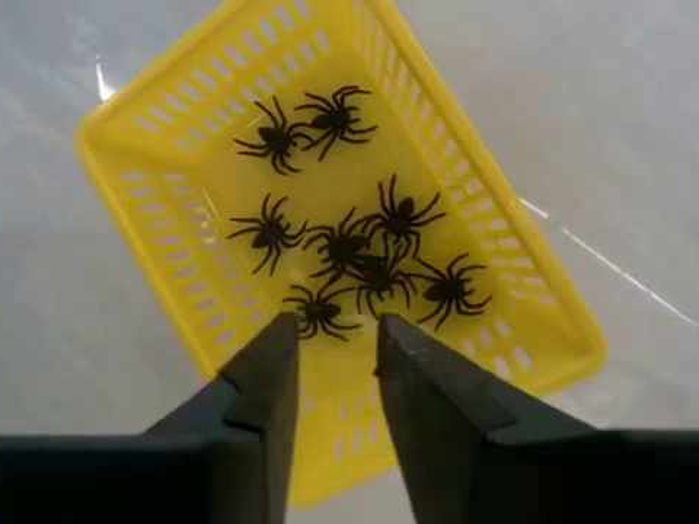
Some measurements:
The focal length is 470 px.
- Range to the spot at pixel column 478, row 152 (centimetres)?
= 13.9
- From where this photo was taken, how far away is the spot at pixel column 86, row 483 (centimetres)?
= 3.3
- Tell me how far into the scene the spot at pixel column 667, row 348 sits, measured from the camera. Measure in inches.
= 7.5
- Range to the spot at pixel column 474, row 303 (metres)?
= 0.191
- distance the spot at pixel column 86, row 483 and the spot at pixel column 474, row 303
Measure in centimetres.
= 17.2
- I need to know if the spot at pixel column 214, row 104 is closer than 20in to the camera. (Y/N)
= Y
